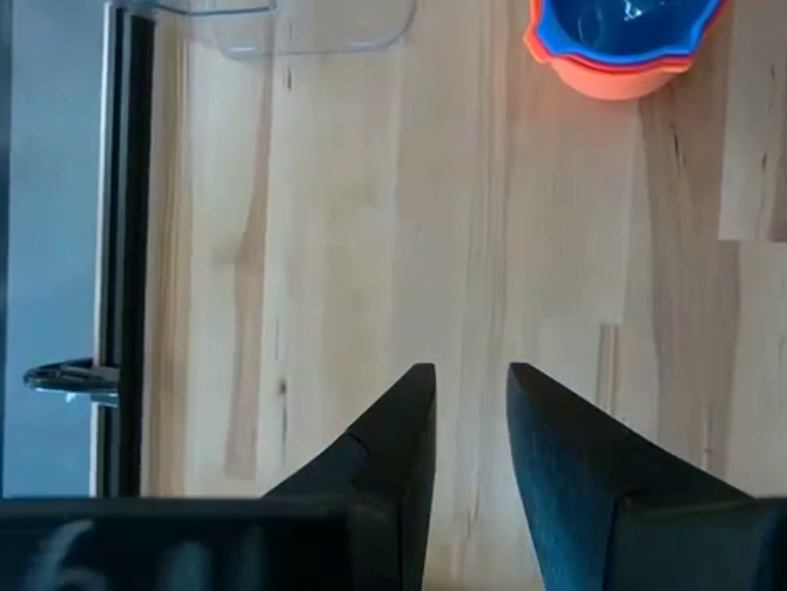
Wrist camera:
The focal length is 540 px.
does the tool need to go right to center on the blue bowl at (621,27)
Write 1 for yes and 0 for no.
1
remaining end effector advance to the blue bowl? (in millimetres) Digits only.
168
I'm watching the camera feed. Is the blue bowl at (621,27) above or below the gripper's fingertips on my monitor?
above
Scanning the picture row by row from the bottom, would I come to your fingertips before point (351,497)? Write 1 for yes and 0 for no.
0
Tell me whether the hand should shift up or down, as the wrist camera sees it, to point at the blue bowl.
up
